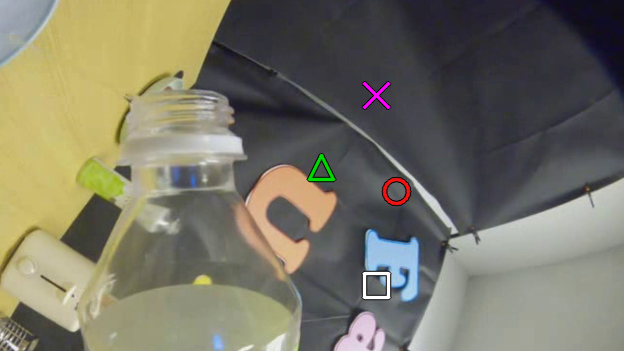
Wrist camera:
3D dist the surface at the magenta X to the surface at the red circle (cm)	45.1
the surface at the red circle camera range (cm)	127.4
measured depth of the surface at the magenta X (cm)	107.5
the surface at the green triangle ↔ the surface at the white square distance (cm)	53.2
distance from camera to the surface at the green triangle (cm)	108.4
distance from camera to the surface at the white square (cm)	108.9
